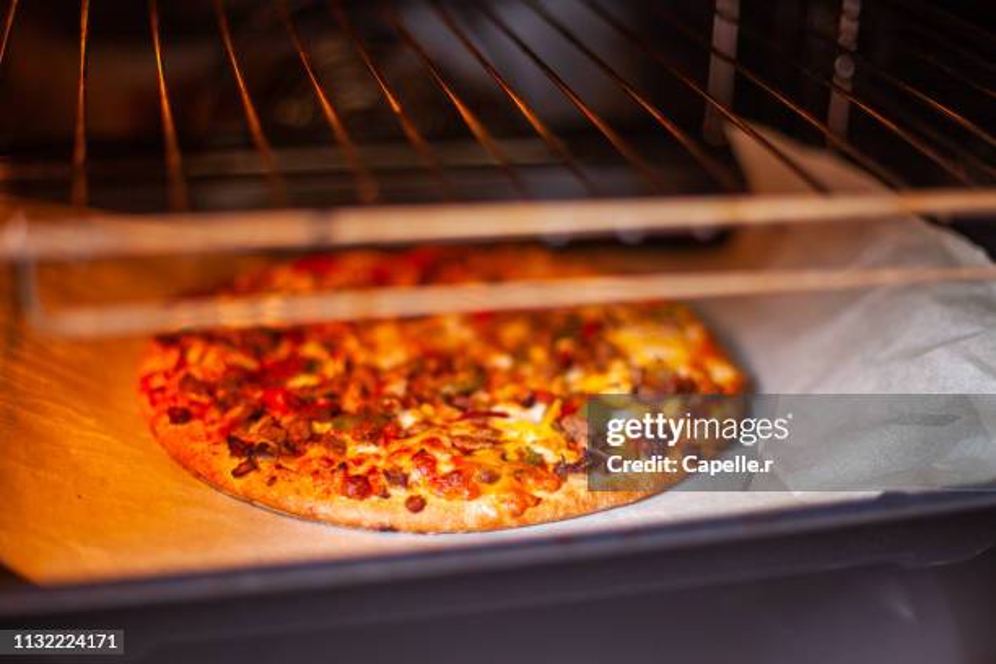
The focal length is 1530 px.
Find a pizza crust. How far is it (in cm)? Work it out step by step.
Location: (394, 508)
Edges: (170, 454), (741, 386)
Span in the image = √((741 - 170)² + (454 - 386)²) = 575 px
Real span ≈ 24.9 cm
Depth = focal length · real span / span in the image = 1530 · 24.9 / 575 = 66.3 cm
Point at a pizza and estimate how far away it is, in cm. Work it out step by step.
Location: (419, 394)
Edges: (150, 414), (741, 375)
Span in the image = √((741 - 150)² + (414 - 375)²) = 592 px
Real span ≈ 28.2 cm
Depth = focal length · real span / span in the image = 1530 · 28.2 / 592 = 72.9 cm
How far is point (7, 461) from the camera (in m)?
0.659
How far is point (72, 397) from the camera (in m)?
0.728
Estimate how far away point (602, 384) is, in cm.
74.7
